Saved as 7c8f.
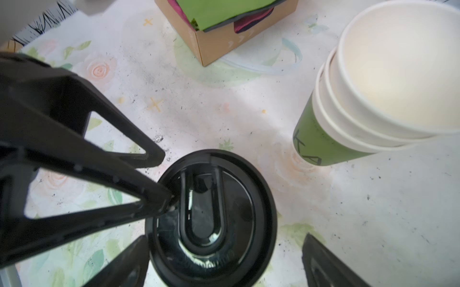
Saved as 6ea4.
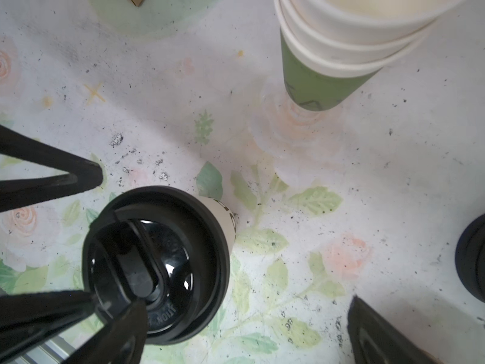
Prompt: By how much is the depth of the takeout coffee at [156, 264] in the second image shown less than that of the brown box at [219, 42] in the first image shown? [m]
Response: 0.150

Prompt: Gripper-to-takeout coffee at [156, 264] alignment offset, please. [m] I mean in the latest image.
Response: left: 0.046, up: 0.009

